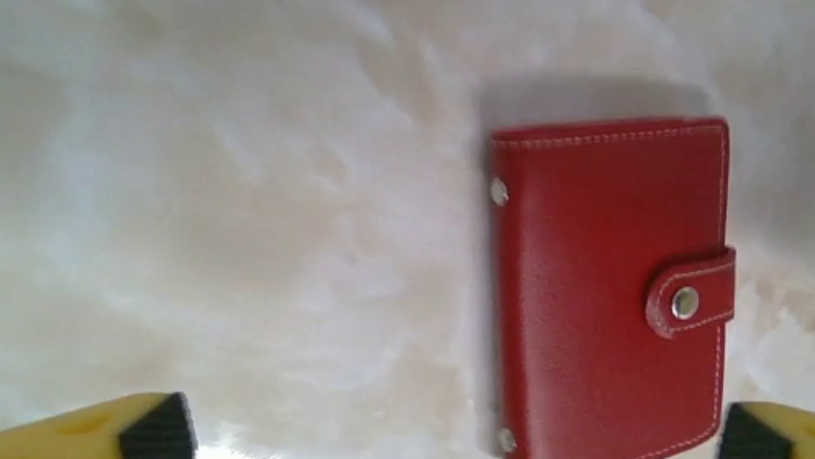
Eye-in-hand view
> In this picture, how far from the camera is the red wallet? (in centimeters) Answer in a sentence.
The red wallet has a depth from the camera of 18.1 centimetres.
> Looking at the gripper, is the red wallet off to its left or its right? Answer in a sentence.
In the photo, the red wallet is found to the right of the gripper.
